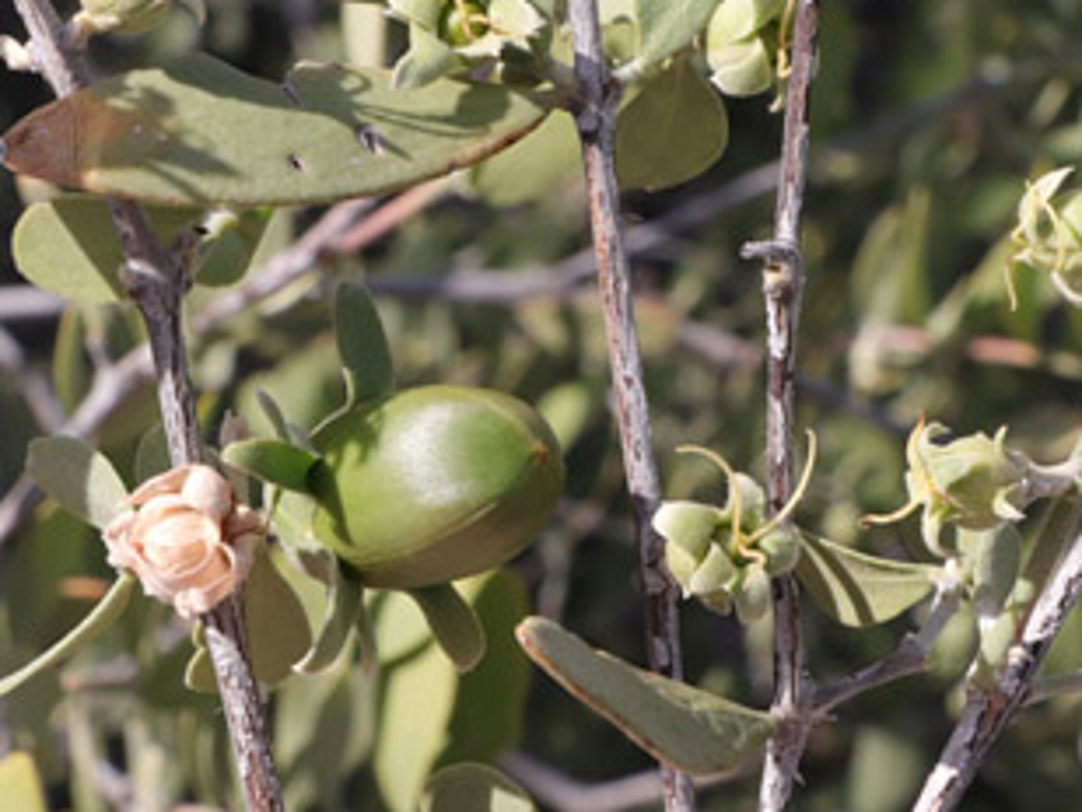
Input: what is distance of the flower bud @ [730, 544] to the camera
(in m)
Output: About 0.213 m
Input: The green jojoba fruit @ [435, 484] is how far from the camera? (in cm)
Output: About 22.0 cm
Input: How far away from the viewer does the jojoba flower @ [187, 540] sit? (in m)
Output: About 0.209 m
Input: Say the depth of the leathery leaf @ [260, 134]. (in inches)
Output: About 8.2 in
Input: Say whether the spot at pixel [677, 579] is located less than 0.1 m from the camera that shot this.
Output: Nope
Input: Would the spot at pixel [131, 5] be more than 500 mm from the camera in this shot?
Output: Nope
